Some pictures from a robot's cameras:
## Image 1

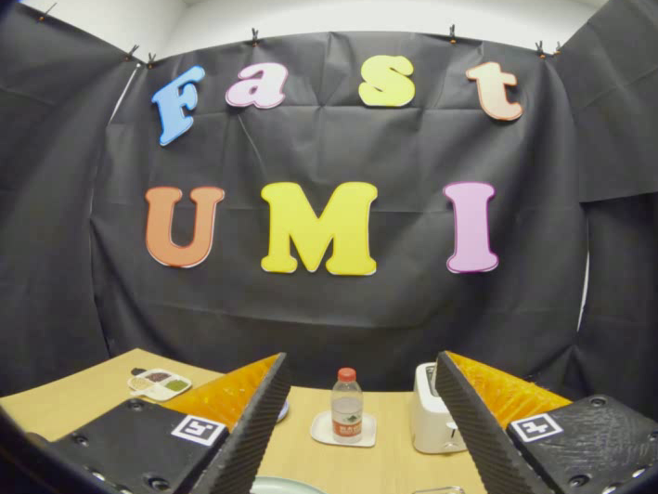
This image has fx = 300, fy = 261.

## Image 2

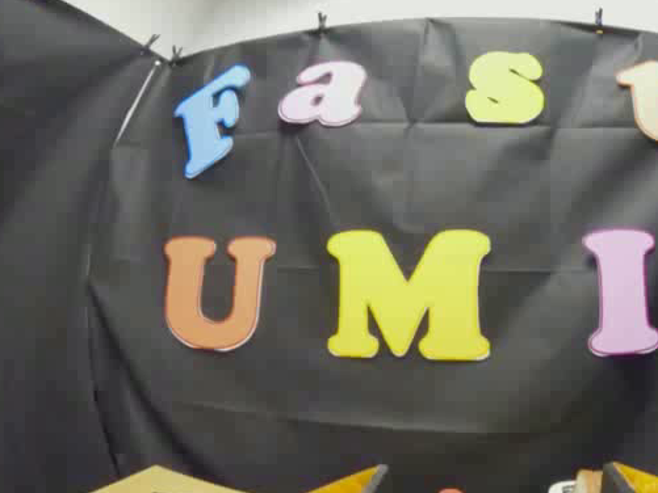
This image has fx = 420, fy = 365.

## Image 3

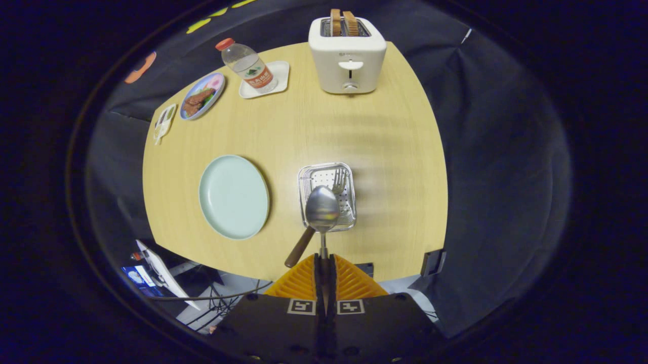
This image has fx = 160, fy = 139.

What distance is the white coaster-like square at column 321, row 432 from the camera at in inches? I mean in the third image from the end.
The white coaster-like square at column 321, row 432 sits about 20.4 in away.
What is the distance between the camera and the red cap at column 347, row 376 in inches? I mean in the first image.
About 17.9 in.
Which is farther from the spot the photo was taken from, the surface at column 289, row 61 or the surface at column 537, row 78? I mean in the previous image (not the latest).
The surface at column 289, row 61.
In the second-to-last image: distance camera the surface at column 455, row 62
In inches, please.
The camera is 36.9 in from the surface at column 455, row 62.
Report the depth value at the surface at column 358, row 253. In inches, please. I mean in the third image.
About 12.2 in.
